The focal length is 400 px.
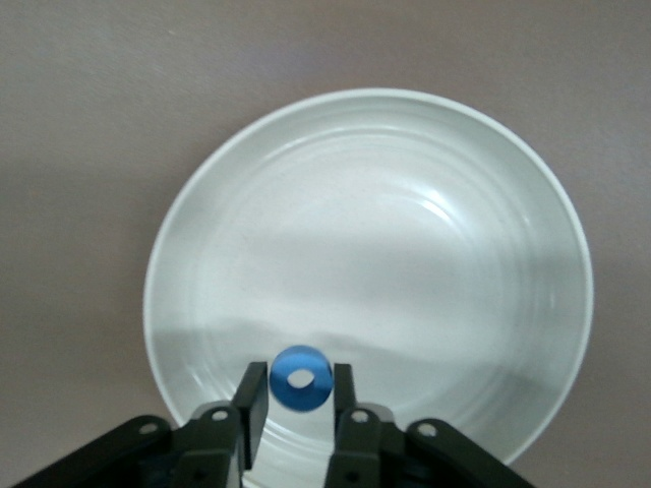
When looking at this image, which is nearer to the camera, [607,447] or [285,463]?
[285,463]

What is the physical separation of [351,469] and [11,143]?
0.197 meters

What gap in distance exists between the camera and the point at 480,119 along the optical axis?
158mm

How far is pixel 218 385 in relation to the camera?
189 mm

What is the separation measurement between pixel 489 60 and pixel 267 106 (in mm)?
104

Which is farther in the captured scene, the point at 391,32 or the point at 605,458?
the point at 605,458

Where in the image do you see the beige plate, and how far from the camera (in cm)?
(408,204), 18.3 cm

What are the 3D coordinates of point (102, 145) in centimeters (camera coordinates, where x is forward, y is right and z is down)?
(17.8, -10.3, -4.6)

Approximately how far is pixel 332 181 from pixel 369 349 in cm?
8.5

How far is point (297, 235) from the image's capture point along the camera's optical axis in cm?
18.3

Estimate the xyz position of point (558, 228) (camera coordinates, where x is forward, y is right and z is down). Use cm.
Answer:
(17.3, 10.2, -0.8)

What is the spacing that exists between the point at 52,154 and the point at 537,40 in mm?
228

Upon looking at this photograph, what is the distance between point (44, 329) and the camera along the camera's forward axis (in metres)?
0.193

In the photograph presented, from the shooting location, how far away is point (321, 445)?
0.201 meters

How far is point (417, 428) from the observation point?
0.111 m

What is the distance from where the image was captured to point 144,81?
0.174 m

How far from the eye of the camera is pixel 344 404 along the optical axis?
0.418 feet
